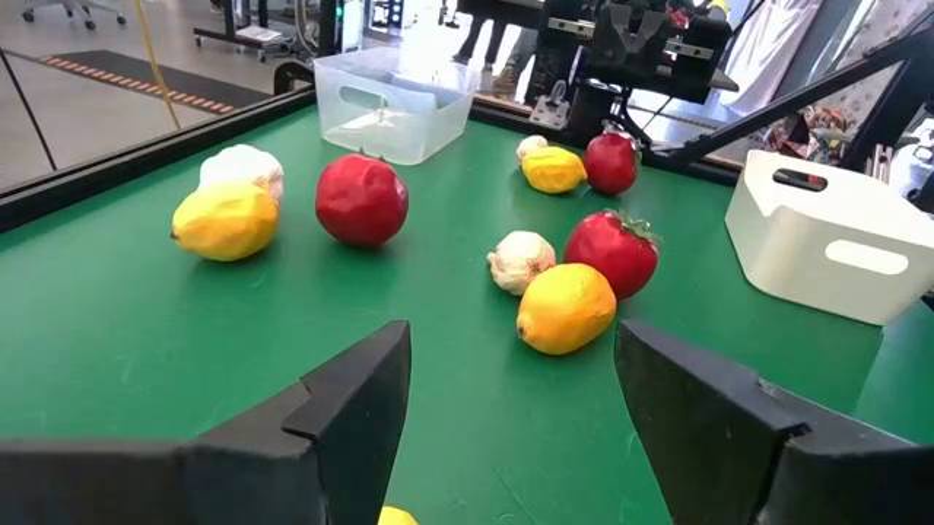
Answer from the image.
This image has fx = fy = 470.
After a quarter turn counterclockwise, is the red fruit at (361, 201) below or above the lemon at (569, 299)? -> below
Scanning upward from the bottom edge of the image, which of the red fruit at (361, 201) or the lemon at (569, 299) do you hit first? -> the lemon
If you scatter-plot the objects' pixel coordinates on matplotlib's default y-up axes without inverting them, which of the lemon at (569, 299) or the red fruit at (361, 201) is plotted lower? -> the red fruit
